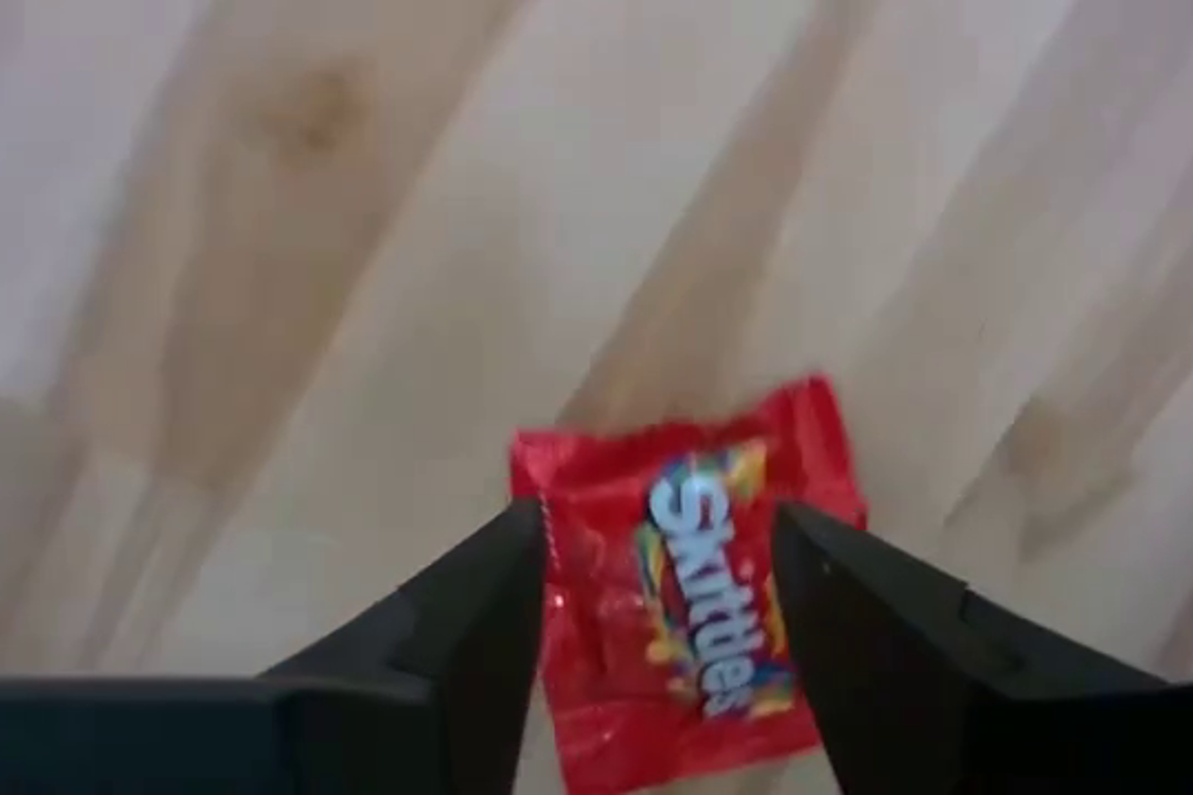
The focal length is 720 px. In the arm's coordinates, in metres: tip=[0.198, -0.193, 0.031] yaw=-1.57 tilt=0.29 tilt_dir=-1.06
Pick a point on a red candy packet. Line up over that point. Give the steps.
Red candy packet: pixel (674, 698)
Going straight down, the gripper lands at: (611, 474)
Gap right in the image ≈ 0.013 m
Gap up in the image ≈ -0.050 m
Image right, in the arm's axes = (cos(yaw), sin(yaw)) = (cos(-1.57), sin(-1.57)) = (0.001, -1.000)
Image up, in the arm's axes = (-sin(yaw), cos(yaw)) = (1.000, 0.001)
Move = gap right * image right + gap up * image up = 0.013 * (0.001, -1.000) + (-0.050) * (1.000, 0.001) = (-0.050, -0.013) m
Goal = tip + move = (0.198, -0.193) + (-0.050, -0.013) = (0.148, -0.206) m
Distance to move = sqrt((-0.050)^2 + (-0.013)^2) = 0.052 m
Lined up before the move (within 0.02 m)? 0.052 >= 0.02, so no
